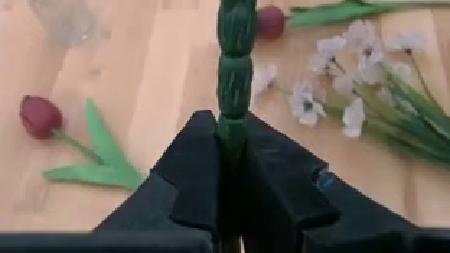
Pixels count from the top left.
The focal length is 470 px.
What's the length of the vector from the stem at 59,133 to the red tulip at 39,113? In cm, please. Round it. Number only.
3
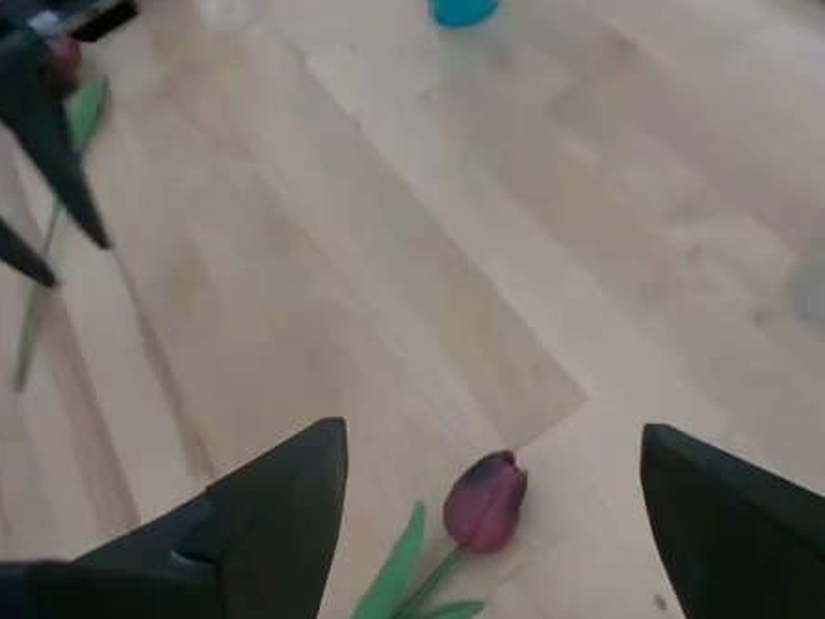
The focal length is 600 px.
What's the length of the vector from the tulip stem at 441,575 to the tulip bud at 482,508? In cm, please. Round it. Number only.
4
